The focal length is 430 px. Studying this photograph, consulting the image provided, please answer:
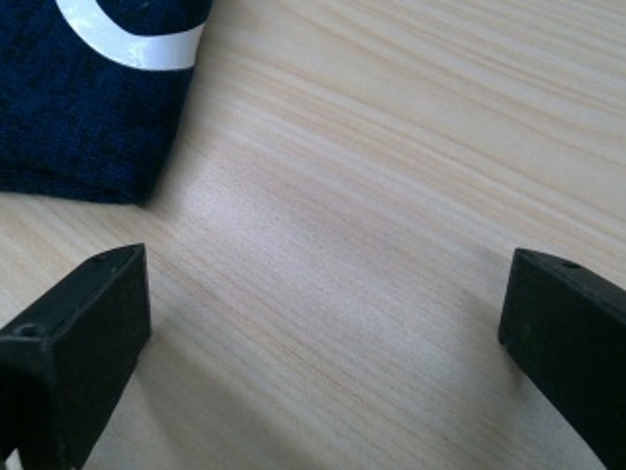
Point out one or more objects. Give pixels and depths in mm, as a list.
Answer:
- navy cloth (16,89): 117 mm

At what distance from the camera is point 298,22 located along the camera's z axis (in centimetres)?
15.9

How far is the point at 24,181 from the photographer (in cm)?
11.9

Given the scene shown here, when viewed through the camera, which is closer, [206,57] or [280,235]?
[280,235]

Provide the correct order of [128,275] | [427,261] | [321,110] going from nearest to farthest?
[128,275] → [427,261] → [321,110]

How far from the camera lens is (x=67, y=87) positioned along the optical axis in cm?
11.8

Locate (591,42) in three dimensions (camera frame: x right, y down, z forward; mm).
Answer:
(100, -70, 160)

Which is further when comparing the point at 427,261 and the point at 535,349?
the point at 427,261

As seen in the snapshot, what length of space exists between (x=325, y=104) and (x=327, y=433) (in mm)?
99

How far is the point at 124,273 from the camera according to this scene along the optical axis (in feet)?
0.239

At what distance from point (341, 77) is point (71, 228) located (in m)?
0.099

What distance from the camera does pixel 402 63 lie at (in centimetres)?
15.2

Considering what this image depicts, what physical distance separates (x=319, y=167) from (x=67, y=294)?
0.084m

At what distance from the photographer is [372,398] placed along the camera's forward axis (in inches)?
4.02

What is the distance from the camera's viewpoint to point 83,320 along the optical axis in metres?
0.060

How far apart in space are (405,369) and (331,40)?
0.380 feet

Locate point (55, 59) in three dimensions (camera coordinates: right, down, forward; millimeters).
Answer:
(-77, -53, 121)

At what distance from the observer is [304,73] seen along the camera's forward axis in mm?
147
